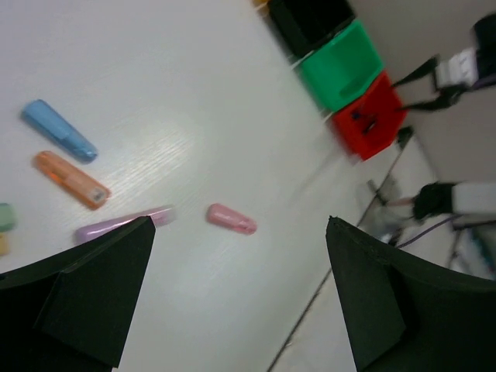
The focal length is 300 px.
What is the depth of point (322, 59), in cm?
67.9
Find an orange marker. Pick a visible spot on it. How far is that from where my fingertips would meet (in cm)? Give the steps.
Where the fingertips would meet: at (237, 224), depth ≈ 14.9 cm
Orange marker: at (73, 180), depth ≈ 33.6 cm
Ahead = object depth − fingertip depth = 33.6 − 14.9 = 18.7 cm
Right of the fingertips ≈ -19.1 cm
Down from the fingertips ≈ -2.5 cm
Straight-line distance = √(ahead² + right² + down²) = √(18.7² + (-19.1)² + (-2.5)²) = 26.8 cm
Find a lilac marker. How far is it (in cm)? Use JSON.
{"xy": [163, 216], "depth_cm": 39.7}
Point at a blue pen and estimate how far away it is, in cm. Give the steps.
Position in the image: (39, 114)
Edge pixels: (52, 140), (68, 123)
Span in the image = √((68 − 52)² + (140 − 123)²) = 23 px
Physical span ≈ 2.5 cm
Distance from the camera = focal length × physical span ÷ span in the image = 300 × 2.5 ÷ 23 = 32.6 cm
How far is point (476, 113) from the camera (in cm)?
75.6
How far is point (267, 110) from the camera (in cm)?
54.9
